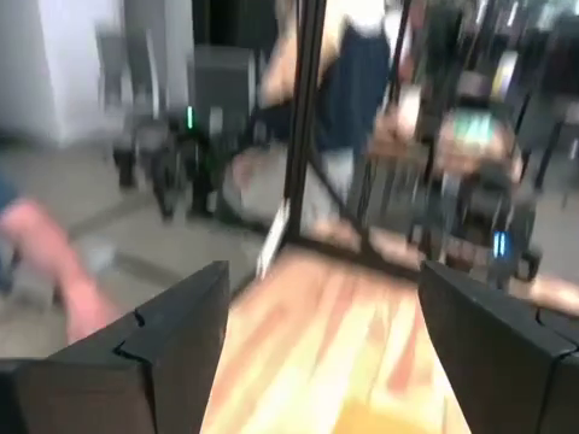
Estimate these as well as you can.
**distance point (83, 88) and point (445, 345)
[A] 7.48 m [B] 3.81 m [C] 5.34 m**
B

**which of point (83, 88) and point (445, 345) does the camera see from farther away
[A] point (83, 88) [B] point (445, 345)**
A

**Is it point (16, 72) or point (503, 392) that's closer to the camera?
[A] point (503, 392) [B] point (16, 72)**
A

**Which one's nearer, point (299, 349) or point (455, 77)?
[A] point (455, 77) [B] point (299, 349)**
B

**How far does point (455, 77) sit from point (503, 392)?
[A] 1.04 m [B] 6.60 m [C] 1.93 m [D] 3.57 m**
D

